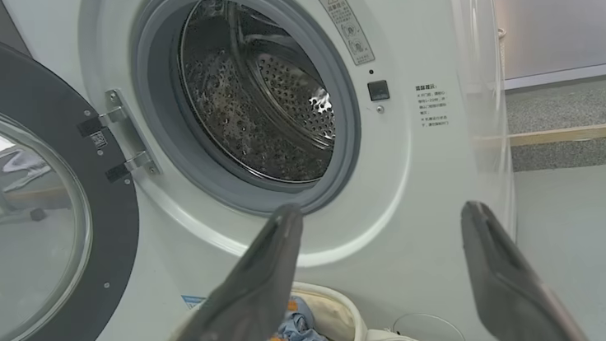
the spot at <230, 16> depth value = 778 millimetres
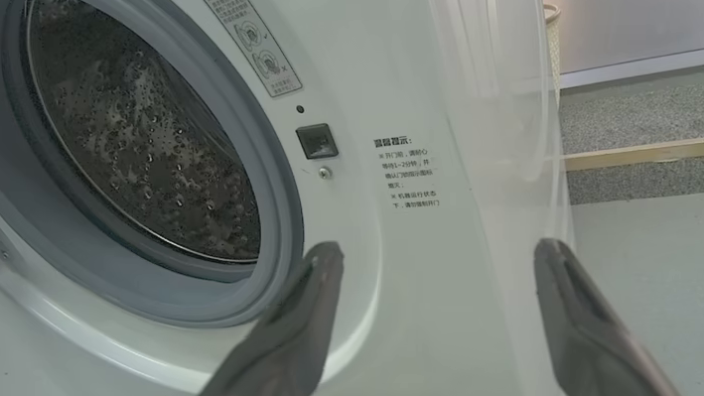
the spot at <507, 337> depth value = 305 millimetres
